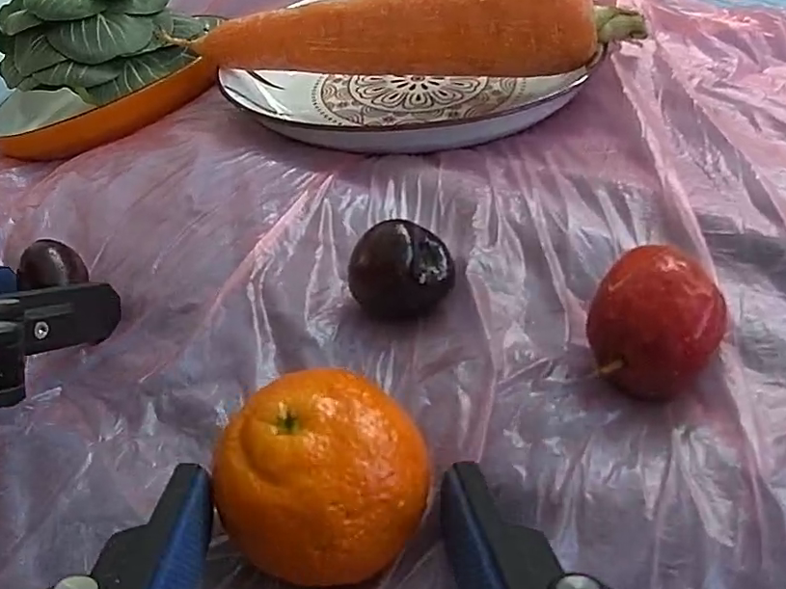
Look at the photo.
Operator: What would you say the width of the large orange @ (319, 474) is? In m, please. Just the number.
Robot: 0.041
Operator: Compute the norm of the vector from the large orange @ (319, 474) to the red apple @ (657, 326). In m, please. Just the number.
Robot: 0.079
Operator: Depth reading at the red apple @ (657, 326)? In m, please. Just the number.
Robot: 0.115
